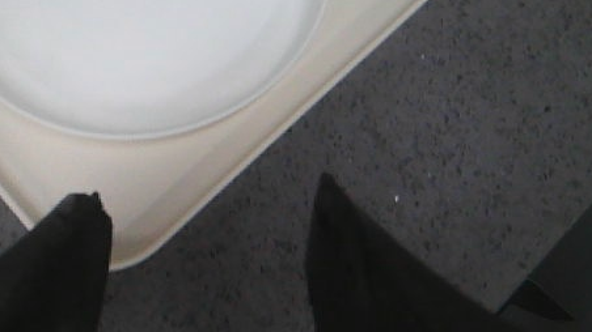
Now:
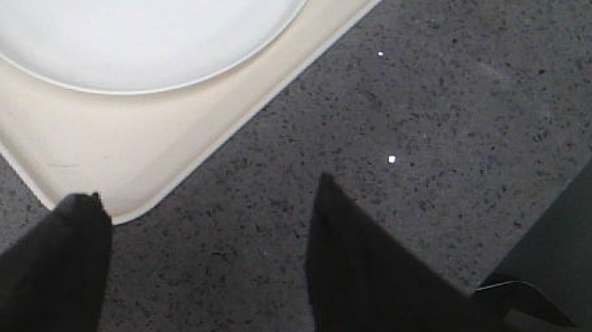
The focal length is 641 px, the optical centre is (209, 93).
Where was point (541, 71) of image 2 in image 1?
[547, 108]
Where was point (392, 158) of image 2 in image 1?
[396, 198]
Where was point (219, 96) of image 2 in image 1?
[221, 134]
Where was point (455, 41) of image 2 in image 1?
[460, 77]
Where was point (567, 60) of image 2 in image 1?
[573, 97]
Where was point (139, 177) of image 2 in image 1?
[141, 219]
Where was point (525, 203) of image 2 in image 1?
[531, 245]
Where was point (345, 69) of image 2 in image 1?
[348, 107]
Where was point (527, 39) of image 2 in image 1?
[532, 75]
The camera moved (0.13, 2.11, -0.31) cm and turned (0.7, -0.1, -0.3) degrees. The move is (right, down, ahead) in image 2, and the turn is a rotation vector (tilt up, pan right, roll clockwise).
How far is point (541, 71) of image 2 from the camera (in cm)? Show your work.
Match in image 1: (547, 108)
Lens distortion: small
Corrected for the turn = (547, 108) rotated by (-0.7, 0.1, 0.3) degrees = (548, 118)
Shift in y = 118 − 71 = 47 px
Pixels from centre = 118 − 93 = 25 px
Depth = (focal length × move down − pixels from centre × move ahead) ÷ shift = (641 × 2.11 − 25 × (-0.31)) ÷ 47 = (1352.51 − (-7.75)) ÷ 47 = 1360.26 ÷ 47 = 28.9 cm
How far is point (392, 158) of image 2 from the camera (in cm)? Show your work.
Match in image 1: (396, 198)
Lens distortion: small
Corrected for the turn = (396, 198) rotated by (-0.7, 0.1, 0.3) degrees = (397, 207)
Shift in y = 207 − 158 = 49 px
Pixels from centre = 207 − 93 = 114 px
Depth = (focal length × move down − pixels from centre × move ahead) ÷ shift = (641 × 2.11 − 114 × (-0.31)) ÷ 49 = (1352.51 − (-35.34)) ÷ 49 = 1387.85 ÷ 49 = 28.3 cm
